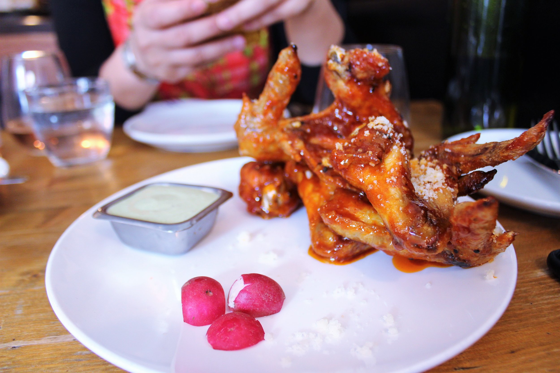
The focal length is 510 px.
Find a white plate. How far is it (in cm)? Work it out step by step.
Location: (187, 124)
Edges: (123, 127), (234, 122)
Apparent size = √((234 - 123)² + (127 - 122)²) = 111 px
Physical size ≈ 11.5 cm
Depth = focal length × physical size / apparent size = 510 × 11.5 / 111 = 52.8 cm
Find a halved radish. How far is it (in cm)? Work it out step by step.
Location: (234, 331)
Edges: (206, 335), (262, 329)
Apparent size = √((262 - 206)² + (335 - 329)²) = 56 px
Physical size ≈ 2.6 cm
Depth = focal length × physical size / apparent size = 510 × 2.6 / 56 = 23.7 cm
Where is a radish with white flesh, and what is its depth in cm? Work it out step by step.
Location: (256, 295)
Edges: (229, 293), (285, 298)
Apparent size = √((285 - 229)² + (298 - 293)²) = 56 px
Physical size ≈ 2.8 cm
Depth = focal length × physical size / apparent size = 510 × 2.8 / 56 = 25.5 cm
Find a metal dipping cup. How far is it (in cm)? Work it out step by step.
Location: (165, 231)
Edges: (93, 217), (214, 219)
Apparent size = √((214 - 93)² + (219 - 217)²) = 121 px
Physical size ≈ 7.2 cm
Depth = focal length × physical size / apparent size = 510 × 7.2 / 121 = 30.3 cm
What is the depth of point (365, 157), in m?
0.27
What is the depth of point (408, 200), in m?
0.26
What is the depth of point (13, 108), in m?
0.49
